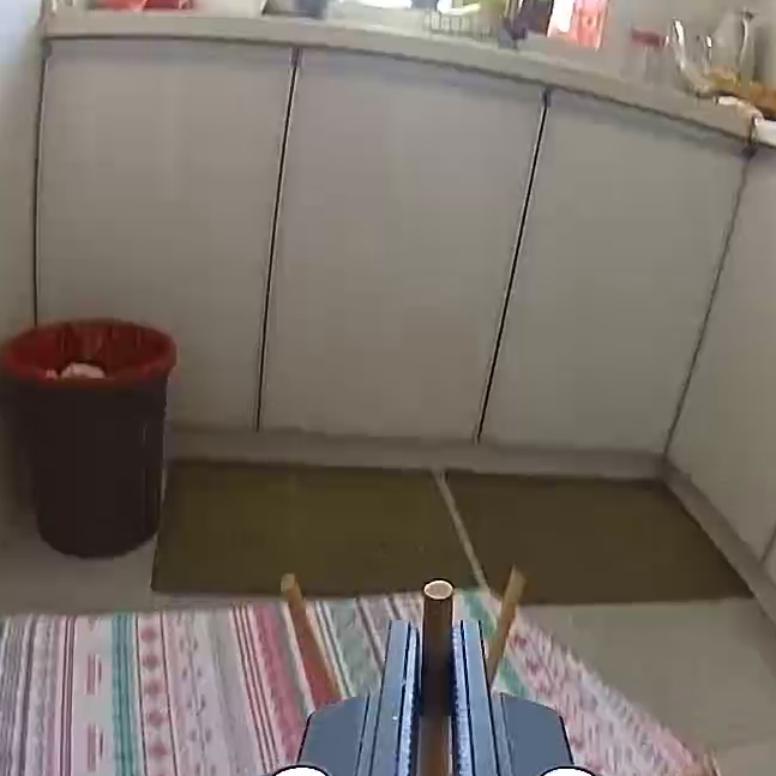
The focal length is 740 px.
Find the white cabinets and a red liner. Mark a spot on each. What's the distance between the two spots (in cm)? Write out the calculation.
White cabinets: pixel (391, 242), depth ≈ 115.1 cm
Red liner: pixel (86, 344), depth ≈ 105.3 cm
Offset in the image plane ≈ 50.3 cm
Depth offset = 115.1 - 105.3 = 9.8 cm
Total distance = sqrt(offset in the image plane^2 + depth offset^2) = sqrt(50.3^2 + 9.8^2) = 51.2 cm
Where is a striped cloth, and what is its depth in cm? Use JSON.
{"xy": [152, 737], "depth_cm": 47.1}
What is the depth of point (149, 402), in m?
0.96
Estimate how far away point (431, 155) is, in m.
1.09
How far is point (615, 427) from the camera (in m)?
1.42
